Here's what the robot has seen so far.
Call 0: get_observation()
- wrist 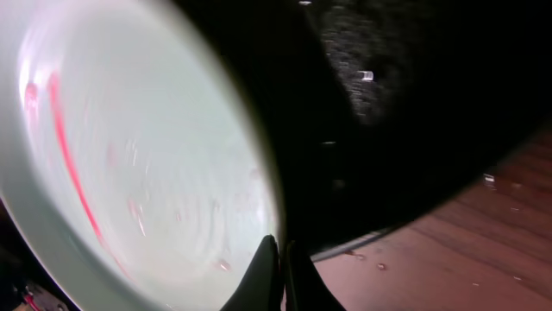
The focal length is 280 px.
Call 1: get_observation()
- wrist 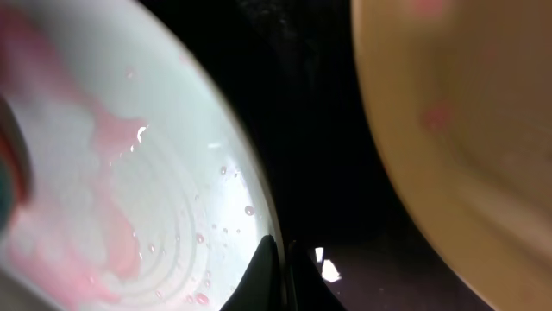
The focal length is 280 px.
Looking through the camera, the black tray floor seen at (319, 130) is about 0.083m away.
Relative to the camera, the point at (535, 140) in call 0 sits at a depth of 0.078m.
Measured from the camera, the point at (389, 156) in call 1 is 0.078m away.
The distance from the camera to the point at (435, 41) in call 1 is 0.067m.
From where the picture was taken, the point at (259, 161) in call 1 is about 0.091m away.
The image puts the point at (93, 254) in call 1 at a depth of 0.131m.
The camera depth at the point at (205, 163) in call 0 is 0.123m.
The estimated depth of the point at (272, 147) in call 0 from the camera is 0.113m.
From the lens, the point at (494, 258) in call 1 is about 0.077m away.
